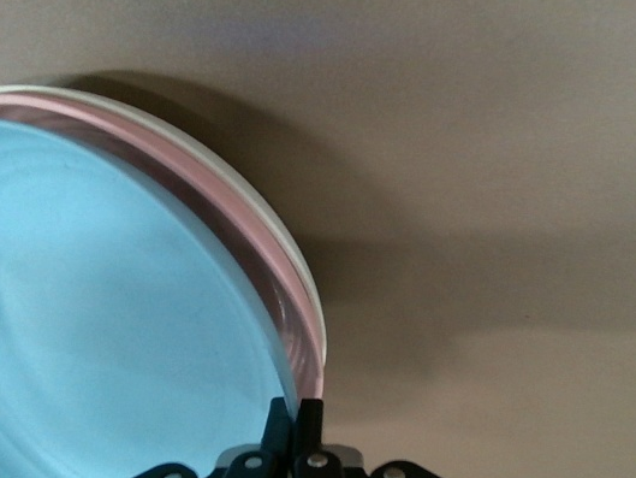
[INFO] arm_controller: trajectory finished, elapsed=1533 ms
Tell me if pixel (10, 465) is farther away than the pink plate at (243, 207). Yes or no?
Yes.
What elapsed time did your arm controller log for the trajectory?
1533 ms
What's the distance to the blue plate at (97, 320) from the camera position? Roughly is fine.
201 mm.
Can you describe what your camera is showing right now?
Round, plate-like dishes in different colours are stacked on a plain brownish surface, with the black gripper at the bottom edge.
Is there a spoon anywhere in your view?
No, there isn't.
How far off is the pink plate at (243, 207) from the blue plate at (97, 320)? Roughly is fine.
98 mm.
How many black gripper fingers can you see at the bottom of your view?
There are two gripper fingers.
